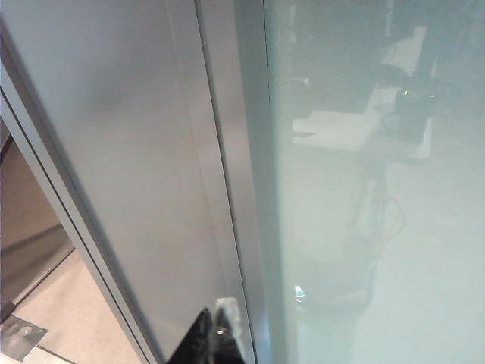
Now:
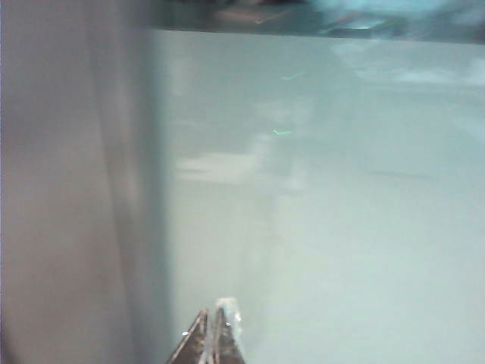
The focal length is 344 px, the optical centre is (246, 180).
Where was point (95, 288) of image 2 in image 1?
[205, 275]
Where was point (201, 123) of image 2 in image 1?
[321, 115]
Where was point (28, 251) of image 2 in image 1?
[145, 237]
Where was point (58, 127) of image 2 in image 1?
[166, 124]
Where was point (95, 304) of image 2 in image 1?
[206, 289]
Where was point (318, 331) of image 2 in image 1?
[449, 349]
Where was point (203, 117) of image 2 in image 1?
[324, 108]
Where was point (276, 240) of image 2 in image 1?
[408, 250]
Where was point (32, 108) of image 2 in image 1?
[141, 105]
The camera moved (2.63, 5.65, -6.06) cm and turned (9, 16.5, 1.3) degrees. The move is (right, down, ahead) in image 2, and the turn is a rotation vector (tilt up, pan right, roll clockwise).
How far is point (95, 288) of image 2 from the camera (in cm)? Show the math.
Match in image 1: (205, 275)
Lens distortion: small
With the camera's turn undone = (205, 275) rotated by (-9, -16.5, -1.3) degrees = (95, 350)
Shift in y = 350 − 288 = 62 px
Pixels from centre = 350 − 180 = 170 px
Depth = (focal length × move down − pixels from centre × move ahead) ÷ shift = (344 × 5.65 − 170 × (-6.06)) ÷ 62 = (1943.6 − (-1030.2)) ÷ 62 = 2973.8 ÷ 62 = 48.0 cm
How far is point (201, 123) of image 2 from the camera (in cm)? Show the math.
Match in image 1: (321, 115)
Lens distortion: small
With the camera's turn undone = (321, 115) rotated by (-9, -16.5, -1.3) degrees = (219, 170)
Shift in y = 170 − 123 = 47 px
Pixels from centre = 170 − 180 = -10 px
Depth = (focal length × move down − pixels from centre × move ahead) ÷ shift = (344 × 5.65 − (-10) × (-6.06)) ÷ 47 = (1943.6 − 60.6) ÷ 47 = 1883 ÷ 47 = 40.1 cm
